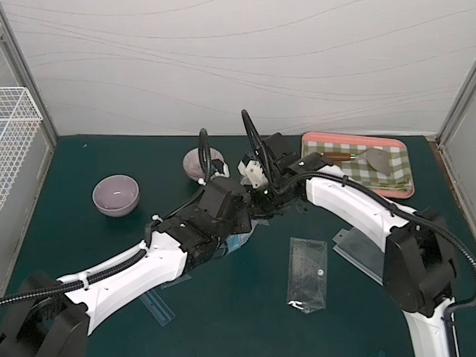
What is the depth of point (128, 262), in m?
0.538
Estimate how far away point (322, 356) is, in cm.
83.3
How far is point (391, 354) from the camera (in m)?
0.845
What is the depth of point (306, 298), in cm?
91.8
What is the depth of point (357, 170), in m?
1.155
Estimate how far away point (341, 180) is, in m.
0.650
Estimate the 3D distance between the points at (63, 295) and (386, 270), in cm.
42.3
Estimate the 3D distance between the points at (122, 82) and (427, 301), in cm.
90.0
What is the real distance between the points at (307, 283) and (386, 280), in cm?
37.4
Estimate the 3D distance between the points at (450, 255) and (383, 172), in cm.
60.4
